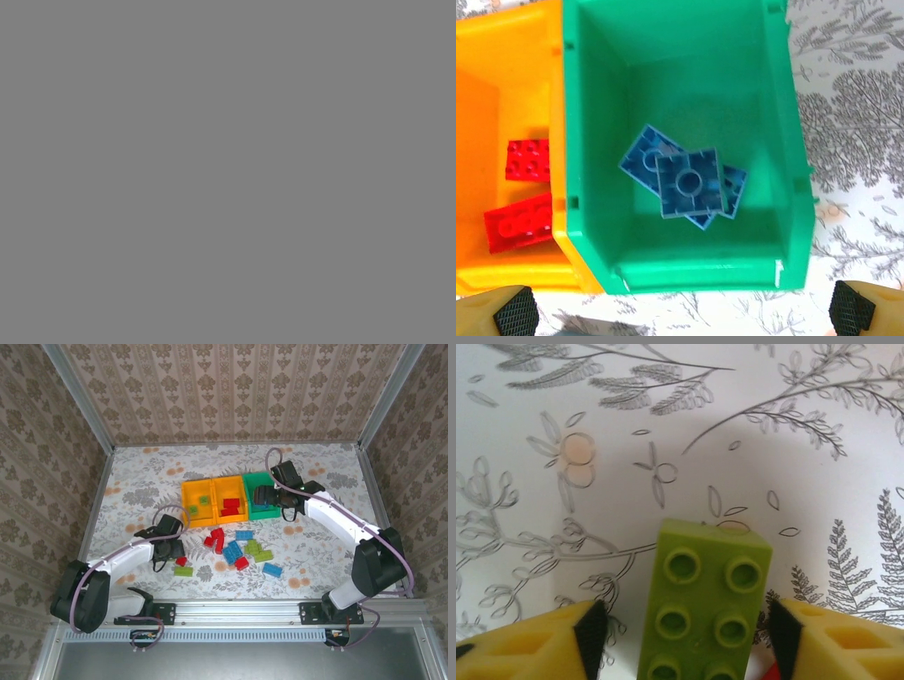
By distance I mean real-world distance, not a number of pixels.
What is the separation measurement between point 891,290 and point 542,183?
24.4 cm

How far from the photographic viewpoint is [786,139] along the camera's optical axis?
0.496 feet

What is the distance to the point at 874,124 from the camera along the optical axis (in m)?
0.216

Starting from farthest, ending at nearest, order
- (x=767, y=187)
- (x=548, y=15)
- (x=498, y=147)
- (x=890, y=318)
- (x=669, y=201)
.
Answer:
(x=498, y=147)
(x=767, y=187)
(x=548, y=15)
(x=669, y=201)
(x=890, y=318)

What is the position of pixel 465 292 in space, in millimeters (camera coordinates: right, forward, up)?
(-152, 227, -88)

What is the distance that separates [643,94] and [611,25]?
0.190 feet

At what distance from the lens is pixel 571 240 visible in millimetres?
169

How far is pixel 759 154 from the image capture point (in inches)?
9.00

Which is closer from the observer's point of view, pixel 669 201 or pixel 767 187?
pixel 669 201

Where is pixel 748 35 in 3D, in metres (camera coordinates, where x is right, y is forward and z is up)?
(0.048, 0.230, 0.093)

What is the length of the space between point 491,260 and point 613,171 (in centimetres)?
11.4

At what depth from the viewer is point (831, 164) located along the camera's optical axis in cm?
21.9

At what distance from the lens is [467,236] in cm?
23.8

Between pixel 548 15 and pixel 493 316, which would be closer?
pixel 493 316

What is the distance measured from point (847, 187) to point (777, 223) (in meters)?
0.052

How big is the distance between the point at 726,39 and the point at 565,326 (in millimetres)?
244

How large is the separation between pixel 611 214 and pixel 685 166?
0.198 ft

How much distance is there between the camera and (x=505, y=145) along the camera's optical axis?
0.904 feet

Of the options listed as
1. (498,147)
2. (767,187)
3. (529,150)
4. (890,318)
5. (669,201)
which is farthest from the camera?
(498,147)

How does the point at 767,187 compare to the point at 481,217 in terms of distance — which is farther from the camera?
the point at 481,217

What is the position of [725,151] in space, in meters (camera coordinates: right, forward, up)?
(0.032, 0.234, 0.012)

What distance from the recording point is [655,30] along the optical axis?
21.9 cm

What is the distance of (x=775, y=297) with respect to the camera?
215mm
